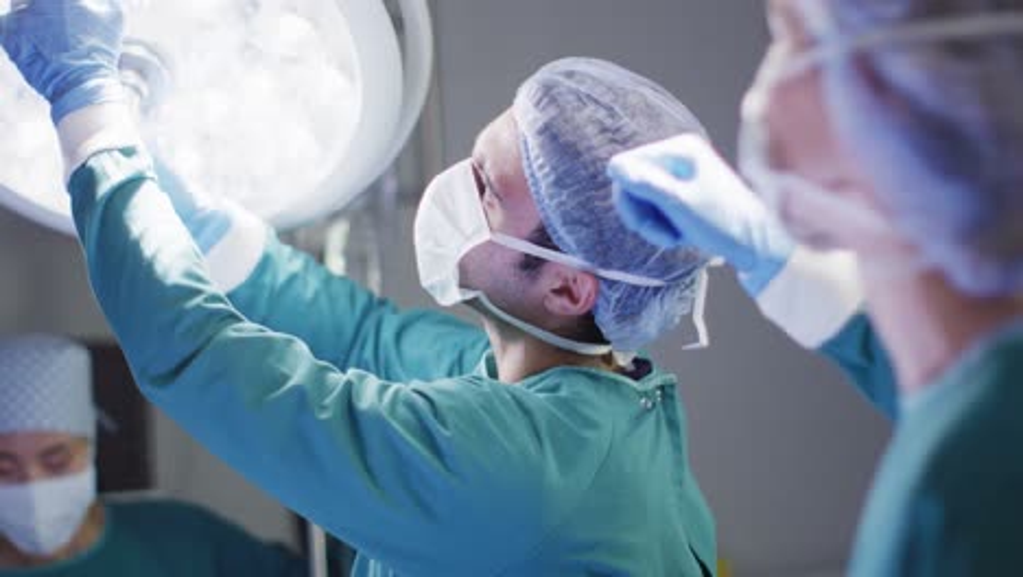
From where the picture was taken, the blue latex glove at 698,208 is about 1.30 metres away.
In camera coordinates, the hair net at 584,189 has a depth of 1.47 metres.
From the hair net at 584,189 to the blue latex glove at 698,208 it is 0.19 metres.
